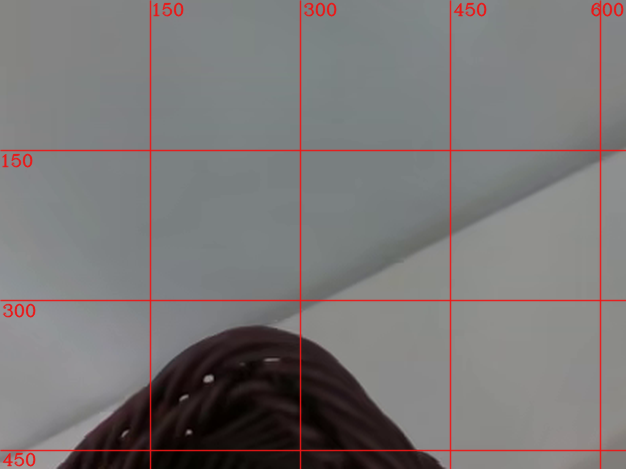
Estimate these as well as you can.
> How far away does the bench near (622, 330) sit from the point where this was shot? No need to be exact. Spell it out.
Thirty-eight centimetres.
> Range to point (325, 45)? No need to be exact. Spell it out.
Forty-two centimetres.
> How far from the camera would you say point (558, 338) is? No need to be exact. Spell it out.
Forty centimetres.
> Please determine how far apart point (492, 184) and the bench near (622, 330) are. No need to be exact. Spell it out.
Twelve centimetres.
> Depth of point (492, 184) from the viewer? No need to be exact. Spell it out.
Forty-eight centimetres.
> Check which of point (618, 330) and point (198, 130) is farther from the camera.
Point (198, 130).
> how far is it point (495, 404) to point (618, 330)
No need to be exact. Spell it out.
Six centimetres.
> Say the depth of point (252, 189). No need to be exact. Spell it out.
Forty-nine centimetres.
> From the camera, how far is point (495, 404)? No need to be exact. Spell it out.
Forty-one centimetres.
